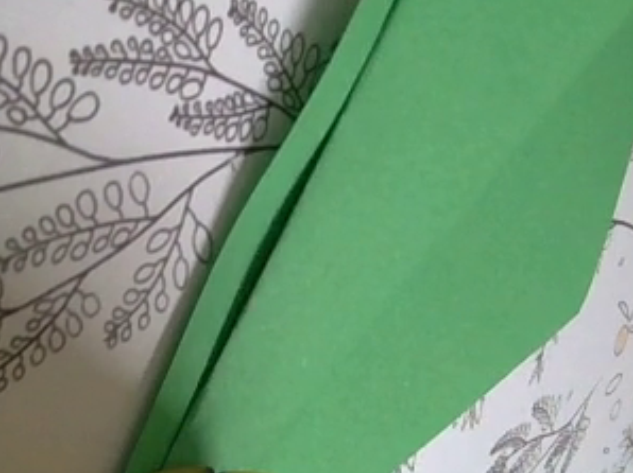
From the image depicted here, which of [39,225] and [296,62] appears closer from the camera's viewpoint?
[39,225]

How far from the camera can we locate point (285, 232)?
95 millimetres

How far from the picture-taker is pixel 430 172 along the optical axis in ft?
0.367

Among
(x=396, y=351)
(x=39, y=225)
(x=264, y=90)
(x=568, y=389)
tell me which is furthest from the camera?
(x=568, y=389)

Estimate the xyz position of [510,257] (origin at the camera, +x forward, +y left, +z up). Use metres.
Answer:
(0.136, -0.030, -0.003)

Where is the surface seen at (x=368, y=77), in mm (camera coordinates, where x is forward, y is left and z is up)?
(99, -6, 19)

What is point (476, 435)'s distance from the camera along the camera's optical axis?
160mm

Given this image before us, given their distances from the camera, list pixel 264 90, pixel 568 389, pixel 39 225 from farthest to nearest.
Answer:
1. pixel 568 389
2. pixel 264 90
3. pixel 39 225

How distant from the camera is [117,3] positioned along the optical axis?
0.071 metres

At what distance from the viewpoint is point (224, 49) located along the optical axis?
0.084 meters

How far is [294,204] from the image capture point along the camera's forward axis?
0.096m

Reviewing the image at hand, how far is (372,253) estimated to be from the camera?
0.108 metres

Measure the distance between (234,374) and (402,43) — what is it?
1.75 inches

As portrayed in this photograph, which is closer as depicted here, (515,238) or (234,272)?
(234,272)

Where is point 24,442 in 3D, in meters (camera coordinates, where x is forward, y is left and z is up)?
(0.074, 0.027, -0.019)

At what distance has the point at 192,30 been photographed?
0.261ft

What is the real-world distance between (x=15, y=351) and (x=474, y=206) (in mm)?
72

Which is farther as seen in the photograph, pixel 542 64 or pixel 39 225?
pixel 542 64

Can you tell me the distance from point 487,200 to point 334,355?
0.034 m

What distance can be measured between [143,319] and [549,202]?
0.079m

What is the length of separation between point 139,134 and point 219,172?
1.3 cm

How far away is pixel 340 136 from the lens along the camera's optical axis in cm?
9.8
